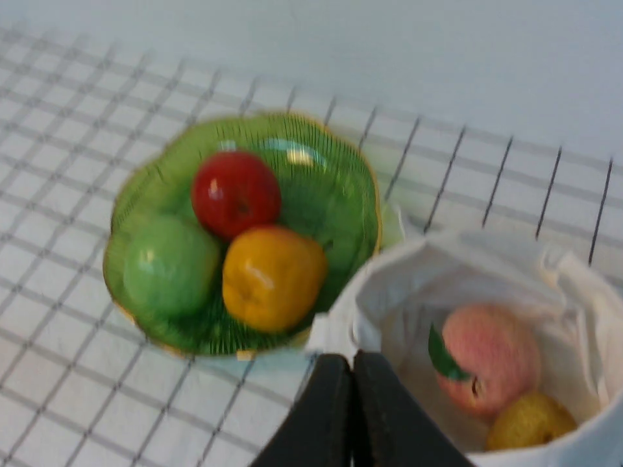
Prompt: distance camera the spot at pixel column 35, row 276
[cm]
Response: Estimated at 55 cm.

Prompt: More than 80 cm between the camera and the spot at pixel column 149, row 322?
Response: no

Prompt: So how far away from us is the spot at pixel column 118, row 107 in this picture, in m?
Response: Maybe 0.68 m.

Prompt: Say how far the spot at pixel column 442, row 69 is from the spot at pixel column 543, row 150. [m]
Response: It's about 0.14 m.

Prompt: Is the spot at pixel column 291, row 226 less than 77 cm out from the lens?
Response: yes

